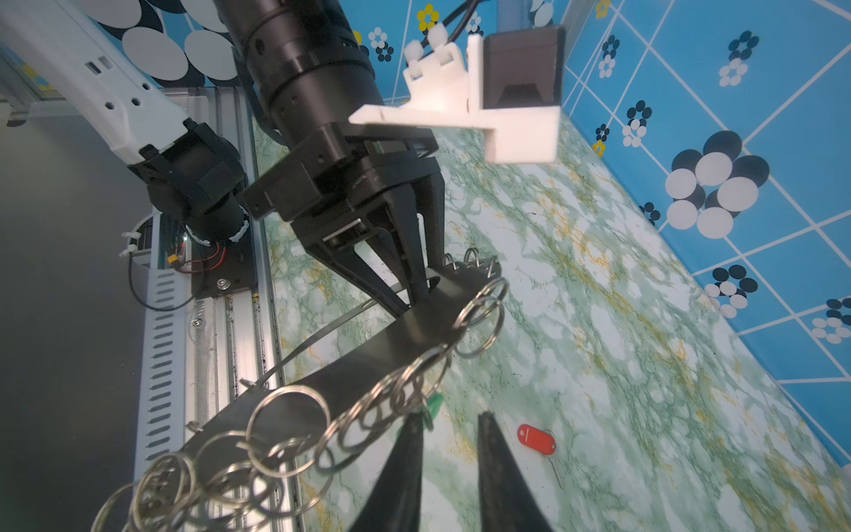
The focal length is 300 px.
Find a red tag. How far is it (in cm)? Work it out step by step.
Position in the image: (535, 439)
Edge pixels: (517, 430), (555, 448)
Size in the image = √((555 - 517)² + (448 - 430)²) = 42 px
Physical size ≈ 5.0 cm
Depth = focal length × physical size / size in the image = 300 × 5.0 / 42 = 35.7 cm
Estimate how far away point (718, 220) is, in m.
0.553
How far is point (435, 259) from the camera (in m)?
0.183
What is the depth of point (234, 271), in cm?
39.8
